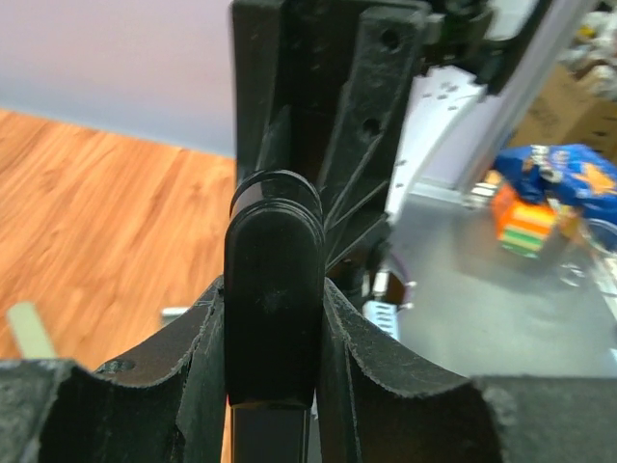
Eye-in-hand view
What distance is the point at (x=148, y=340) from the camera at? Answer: 8.7 cm
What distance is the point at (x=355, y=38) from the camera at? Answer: 16.9 cm
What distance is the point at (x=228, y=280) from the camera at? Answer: 11.0 cm
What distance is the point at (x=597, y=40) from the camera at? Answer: 286.1 cm
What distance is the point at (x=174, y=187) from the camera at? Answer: 68.9 cm
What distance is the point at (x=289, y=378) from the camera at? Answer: 12.0 cm
